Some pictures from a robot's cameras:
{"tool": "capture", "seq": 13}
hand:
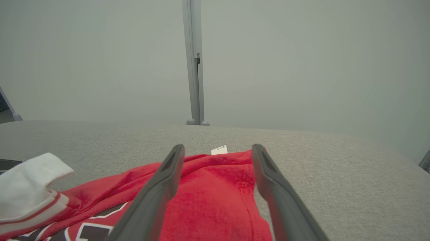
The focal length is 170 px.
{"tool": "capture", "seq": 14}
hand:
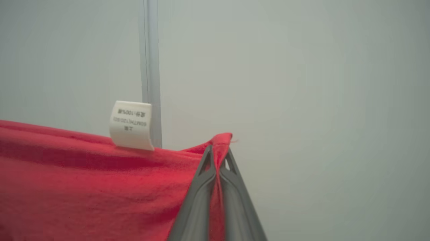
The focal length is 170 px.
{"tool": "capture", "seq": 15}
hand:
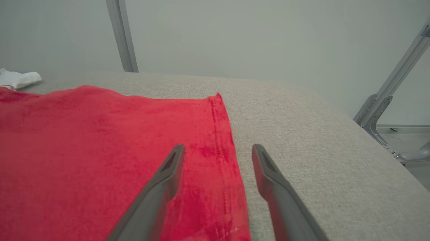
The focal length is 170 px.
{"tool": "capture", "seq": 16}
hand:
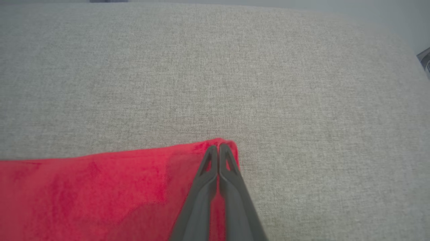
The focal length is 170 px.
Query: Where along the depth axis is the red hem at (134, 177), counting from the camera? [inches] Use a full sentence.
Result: From the viewpoint of this photo, the red hem at (134, 177) is 4.0 inches away.
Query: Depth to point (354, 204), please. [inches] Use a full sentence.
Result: Point (354, 204) has a depth from the camera of 4.4 inches.
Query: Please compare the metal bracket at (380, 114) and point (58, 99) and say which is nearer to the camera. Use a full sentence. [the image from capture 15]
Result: Between the metal bracket at (380, 114) and point (58, 99), the one more in the foreground is point (58, 99).
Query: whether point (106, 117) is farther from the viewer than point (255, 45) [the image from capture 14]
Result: Yep.
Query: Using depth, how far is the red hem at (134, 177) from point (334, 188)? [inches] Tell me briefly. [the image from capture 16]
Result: Straight-line distance, the red hem at (134, 177) to point (334, 188): 5.3 inches.
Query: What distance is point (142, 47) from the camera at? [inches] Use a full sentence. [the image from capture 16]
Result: Point (142, 47) is at a depth of 5.6 inches.
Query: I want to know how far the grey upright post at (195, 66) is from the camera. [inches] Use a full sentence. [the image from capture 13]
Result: Looking through the camera, the grey upright post at (195, 66) is about 24.7 inches away.
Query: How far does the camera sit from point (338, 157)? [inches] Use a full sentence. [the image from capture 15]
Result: Point (338, 157) sits 6.8 inches from the camera.
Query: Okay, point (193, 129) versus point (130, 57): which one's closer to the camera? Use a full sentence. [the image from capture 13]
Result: From the camera's viewpoint, the closer of point (193, 129) and point (130, 57) is point (193, 129).
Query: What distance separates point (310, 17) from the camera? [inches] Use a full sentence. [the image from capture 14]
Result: Judging by eye, point (310, 17) is 15.0 inches from the camera.
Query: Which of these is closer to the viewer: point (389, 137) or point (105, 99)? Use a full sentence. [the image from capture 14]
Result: Between point (389, 137) and point (105, 99), the one that comes first in depth is point (389, 137).
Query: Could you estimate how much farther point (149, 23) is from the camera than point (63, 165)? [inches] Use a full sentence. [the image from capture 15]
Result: Along the optical axis, point (149, 23) is offset behind point (63, 165) by 14.9 inches.
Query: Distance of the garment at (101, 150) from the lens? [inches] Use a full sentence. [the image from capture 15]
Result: The camera is separated from the garment at (101, 150) by 5.4 inches.
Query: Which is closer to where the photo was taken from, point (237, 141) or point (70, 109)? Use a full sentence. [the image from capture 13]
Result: Looking at point (237, 141) and point (70, 109), what sits nearer the lens is point (237, 141).
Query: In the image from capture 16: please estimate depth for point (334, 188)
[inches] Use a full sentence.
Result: The range from the camera to point (334, 188) is 4.5 inches.
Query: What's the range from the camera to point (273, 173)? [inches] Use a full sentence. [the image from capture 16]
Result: The depth at point (273, 173) is 4.5 inches.
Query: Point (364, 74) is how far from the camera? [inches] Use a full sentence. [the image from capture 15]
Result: The distance from the camera to point (364, 74) is 24.6 inches.
